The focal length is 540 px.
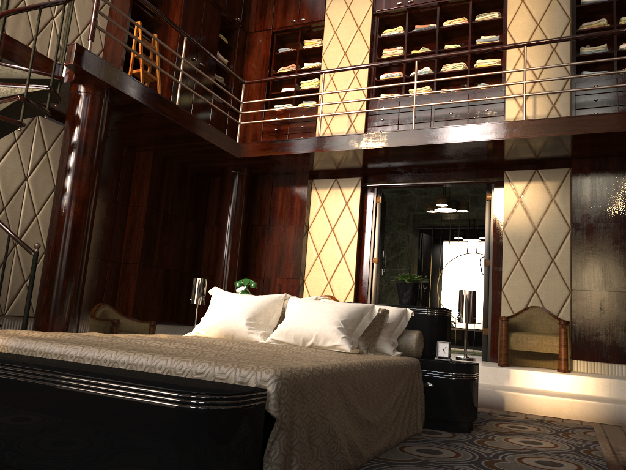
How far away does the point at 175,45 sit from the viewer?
588cm

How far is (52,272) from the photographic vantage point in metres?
3.96

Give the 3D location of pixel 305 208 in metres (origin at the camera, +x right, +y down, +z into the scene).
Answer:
(-0.09, -0.30, 6.11)

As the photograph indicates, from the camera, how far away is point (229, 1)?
6.69m

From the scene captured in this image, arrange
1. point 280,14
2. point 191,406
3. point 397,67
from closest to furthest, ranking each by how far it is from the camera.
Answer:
point 191,406, point 397,67, point 280,14

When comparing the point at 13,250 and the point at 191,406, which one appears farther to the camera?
the point at 13,250

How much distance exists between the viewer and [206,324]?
9.73 feet

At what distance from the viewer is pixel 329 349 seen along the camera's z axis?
2.66 metres

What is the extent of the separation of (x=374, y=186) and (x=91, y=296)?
3.17 metres

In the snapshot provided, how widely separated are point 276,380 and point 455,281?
241 inches

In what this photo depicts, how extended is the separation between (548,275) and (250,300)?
3.26 metres

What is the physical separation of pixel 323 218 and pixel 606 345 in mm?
3031

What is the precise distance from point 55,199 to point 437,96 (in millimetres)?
3938

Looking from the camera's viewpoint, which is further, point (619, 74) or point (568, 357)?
point (619, 74)

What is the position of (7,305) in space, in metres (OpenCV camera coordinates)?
(-2.56, 0.59, 4.54)

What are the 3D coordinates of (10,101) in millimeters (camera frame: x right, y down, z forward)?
(-2014, -886, 3612)

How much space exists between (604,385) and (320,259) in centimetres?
301

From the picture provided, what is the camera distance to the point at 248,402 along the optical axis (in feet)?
4.49

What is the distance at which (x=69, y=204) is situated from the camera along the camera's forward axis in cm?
404

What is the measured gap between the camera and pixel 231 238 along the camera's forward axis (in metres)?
6.02

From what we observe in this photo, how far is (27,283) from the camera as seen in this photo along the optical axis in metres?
4.72

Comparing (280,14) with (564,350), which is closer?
(564,350)

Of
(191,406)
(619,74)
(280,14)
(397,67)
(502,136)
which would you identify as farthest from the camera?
(280,14)
